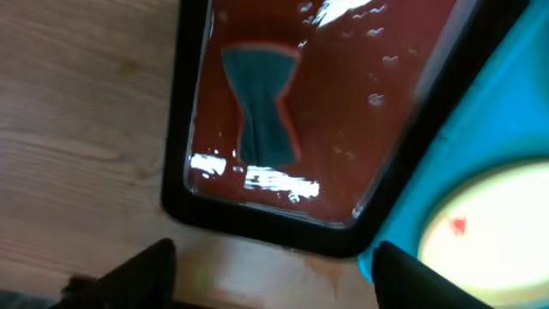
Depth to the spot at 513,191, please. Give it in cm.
24.8 cm
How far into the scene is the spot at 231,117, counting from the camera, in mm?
230 mm
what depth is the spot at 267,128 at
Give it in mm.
213 mm
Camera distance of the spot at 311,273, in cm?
32.0 cm
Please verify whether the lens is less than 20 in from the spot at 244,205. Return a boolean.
true
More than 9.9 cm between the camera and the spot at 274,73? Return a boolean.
true
